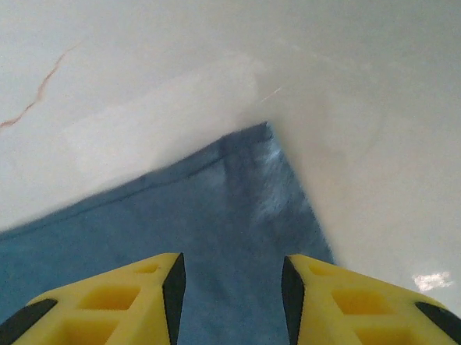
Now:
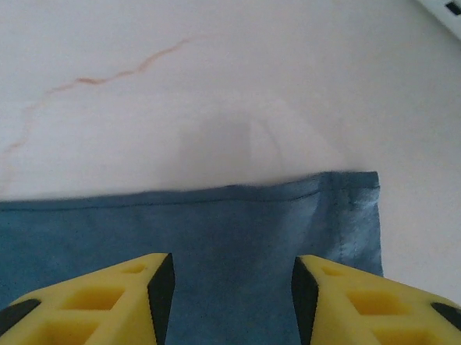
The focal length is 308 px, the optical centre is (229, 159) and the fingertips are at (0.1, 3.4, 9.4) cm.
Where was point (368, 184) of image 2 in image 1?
[260, 138]
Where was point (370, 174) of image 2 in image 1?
[259, 127]
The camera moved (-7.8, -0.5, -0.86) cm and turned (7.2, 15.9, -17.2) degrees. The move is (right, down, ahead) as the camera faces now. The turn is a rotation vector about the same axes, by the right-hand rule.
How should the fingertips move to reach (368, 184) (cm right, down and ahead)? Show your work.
Match in image 1: (260, 138)
Lens distortion: small
Corrected for the turn = (260, 138) rotated by (-7.2, -15.9, 17.2) degrees = (174, 174)
Shift in x = 174 − 368 = -194 px
Pixels from centre = 174 − 229 = -55 px
Depth = (focal length × move right − pixels from centre × move ahead) / shift = (308 × (-7.8) − (-55) × (-0.86)) / (-194) = (-2402.4 − 47.3) / (-194) = -2449.7 / (-194) = 12.6 cm
Right of the camera = (x − centre x) × depth / focal length = (368 − 229) × 12.6 / 308 = 5.7 cm
Down from the camera = (y − centre y) × depth / focal length = (184 − 159) × 12.6 / 308 = 1.0 cm
Offset = (right, down, depth) − fingertips = (5.7, 1.0, 12.6) − (0.1, 3.4, 9.4) = (5.6, -2.4, 3.2) cm
Between the fingers? no
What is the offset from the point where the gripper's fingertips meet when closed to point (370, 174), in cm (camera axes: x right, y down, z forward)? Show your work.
Match in image 1: (259, 127)
Lens distortion: small
Corrected for the turn = (259, 127) rotated by (-7.2, -15.9, 17.2) degrees = (176, 163)
Shift in x = 176 − 370 = -194 px
Pixels from centre = 176 − 229 = -53 px
Depth = (focal length × move right − pixels from centre × move ahead) / shift = (308 × (-7.8) − (-53) × (-0.86)) / (-194) = (-2402.4 − 45.58) / (-194) = -2447.98 / (-194) = 12.6 cm
Right of the camera = (x − centre x) × depth / focal length = (370 − 229) × 12.6 / 308 = 5.8 cm
Down from the camera = (y − centre y) × depth / focal length = (174 − 159) × 12.6 / 308 = 0.6 cm
Offset = (right, down, depth) − fingertips = (5.8, 0.6, 12.6) − (0.1, 3.4, 9.4) = (5.7, -2.8, 3.2) cm
Between the fingers? no
